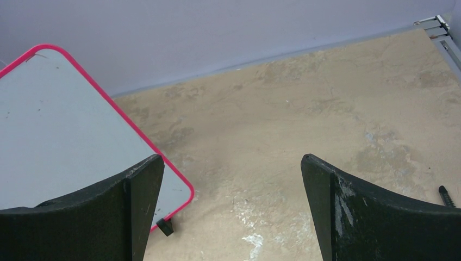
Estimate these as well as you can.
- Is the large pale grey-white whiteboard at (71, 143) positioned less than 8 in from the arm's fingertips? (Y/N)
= N
